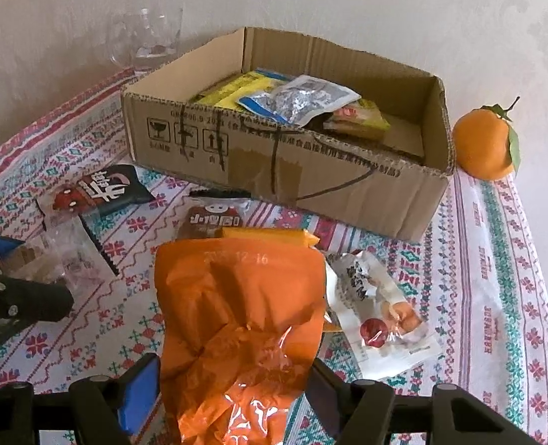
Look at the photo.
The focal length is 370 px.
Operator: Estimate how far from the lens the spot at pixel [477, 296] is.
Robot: 9.8 inches.
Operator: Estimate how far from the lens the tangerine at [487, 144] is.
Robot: 14.0 inches.
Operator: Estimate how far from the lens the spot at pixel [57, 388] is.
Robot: 6.2 inches.
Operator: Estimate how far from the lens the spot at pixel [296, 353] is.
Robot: 5.1 inches.
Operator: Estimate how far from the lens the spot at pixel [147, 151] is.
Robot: 11.5 inches.
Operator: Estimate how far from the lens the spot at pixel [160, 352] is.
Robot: 7.3 inches.
